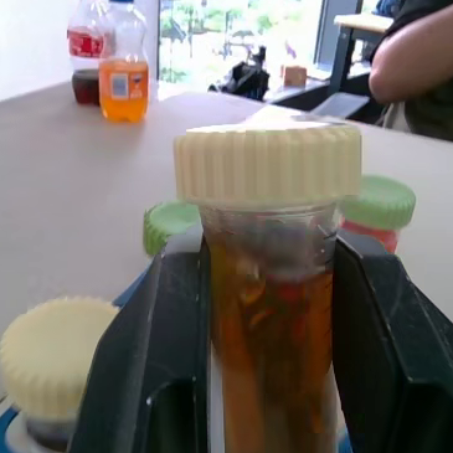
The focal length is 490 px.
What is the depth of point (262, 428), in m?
0.088
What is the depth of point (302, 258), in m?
0.079
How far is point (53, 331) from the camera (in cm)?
13.3
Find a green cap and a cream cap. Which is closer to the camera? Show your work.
Green cap: at (384, 205), depth ≈ 22.3 cm
Cream cap: at (47, 345), depth ≈ 12.9 cm
Depths: 12.9 < 22.3
Answer: cream cap
